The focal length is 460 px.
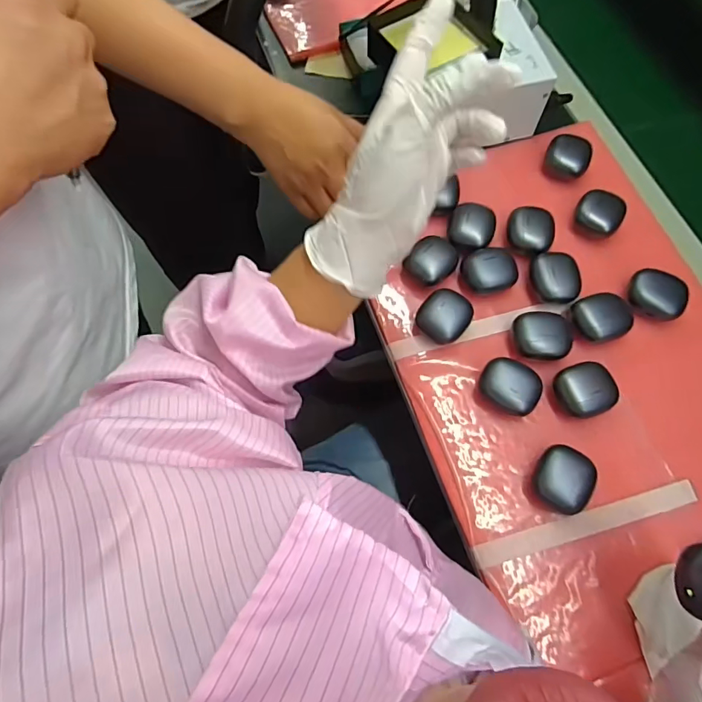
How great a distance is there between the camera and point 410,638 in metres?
0.17

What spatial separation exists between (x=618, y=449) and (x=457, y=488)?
0.535ft

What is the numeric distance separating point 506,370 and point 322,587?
12.65 inches

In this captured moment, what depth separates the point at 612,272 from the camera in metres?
0.49

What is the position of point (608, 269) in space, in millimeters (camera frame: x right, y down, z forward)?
(283, -89, 490)

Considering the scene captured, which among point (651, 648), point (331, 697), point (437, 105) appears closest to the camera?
point (331, 697)

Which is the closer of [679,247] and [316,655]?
[316,655]

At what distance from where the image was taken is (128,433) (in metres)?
0.22

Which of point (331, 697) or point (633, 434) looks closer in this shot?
point (331, 697)

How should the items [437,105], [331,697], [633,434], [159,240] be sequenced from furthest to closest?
[159,240], [633,434], [437,105], [331,697]

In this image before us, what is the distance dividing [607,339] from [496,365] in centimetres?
12.1

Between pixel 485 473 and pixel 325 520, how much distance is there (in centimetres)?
26.8

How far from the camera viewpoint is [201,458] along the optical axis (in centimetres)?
24.8

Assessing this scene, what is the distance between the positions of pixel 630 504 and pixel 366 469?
0.28 m

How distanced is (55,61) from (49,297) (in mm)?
165

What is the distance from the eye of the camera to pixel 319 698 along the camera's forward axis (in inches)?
5.17

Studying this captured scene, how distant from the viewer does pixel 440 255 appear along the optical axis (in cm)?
47.7

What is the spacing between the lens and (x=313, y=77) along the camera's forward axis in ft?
2.07

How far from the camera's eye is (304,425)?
43.44 inches

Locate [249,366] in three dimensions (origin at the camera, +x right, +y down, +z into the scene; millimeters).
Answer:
(-69, 11, 316)

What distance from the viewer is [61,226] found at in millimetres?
364

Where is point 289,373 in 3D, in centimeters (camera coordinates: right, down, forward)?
(-4.4, 1.6, 33.8)

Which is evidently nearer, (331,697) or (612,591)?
(331,697)
